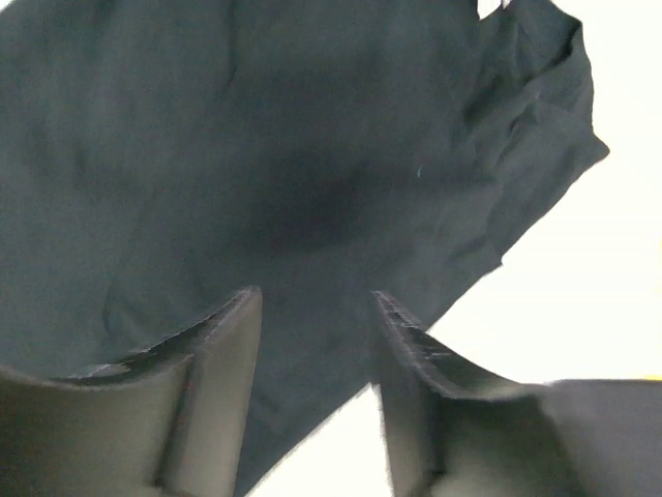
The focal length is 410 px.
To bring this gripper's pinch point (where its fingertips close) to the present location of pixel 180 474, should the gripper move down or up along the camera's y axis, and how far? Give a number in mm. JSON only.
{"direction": "down", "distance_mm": 24}

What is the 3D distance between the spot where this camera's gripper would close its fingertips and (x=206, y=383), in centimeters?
6.8

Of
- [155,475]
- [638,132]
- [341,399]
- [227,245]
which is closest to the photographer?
[155,475]

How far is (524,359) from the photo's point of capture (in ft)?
1.066

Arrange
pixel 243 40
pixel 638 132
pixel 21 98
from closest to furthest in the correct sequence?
pixel 21 98 → pixel 243 40 → pixel 638 132

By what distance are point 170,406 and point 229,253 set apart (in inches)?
5.78

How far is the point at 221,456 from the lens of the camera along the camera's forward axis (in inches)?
3.88

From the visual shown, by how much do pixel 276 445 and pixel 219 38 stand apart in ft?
0.764

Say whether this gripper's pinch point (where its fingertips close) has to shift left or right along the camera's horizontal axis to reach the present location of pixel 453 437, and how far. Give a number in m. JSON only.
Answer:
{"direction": "right", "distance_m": 0.021}

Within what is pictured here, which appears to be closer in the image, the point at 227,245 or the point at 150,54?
the point at 150,54

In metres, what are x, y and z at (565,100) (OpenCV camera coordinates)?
(0.156, -0.100, 0.266)

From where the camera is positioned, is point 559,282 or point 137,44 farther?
point 559,282

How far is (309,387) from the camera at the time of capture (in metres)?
0.253

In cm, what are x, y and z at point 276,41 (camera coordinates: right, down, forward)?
(-2.5, -9.9, 19.1)

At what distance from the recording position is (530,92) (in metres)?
0.253

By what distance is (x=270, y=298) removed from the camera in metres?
0.226

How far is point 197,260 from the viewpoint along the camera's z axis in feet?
0.672

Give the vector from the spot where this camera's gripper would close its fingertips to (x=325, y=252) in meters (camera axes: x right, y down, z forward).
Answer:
(0.004, -0.017, 0.081)

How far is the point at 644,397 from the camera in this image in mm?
32

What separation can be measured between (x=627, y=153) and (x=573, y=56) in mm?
96

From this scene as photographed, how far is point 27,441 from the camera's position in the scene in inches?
1.61

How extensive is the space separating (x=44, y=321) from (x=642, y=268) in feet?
1.439

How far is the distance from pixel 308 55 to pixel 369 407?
0.726 feet

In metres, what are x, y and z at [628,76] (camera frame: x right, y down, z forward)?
(0.209, -0.122, 0.280)

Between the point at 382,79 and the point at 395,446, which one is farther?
the point at 382,79

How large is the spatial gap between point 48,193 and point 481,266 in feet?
0.828

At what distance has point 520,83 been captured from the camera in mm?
248
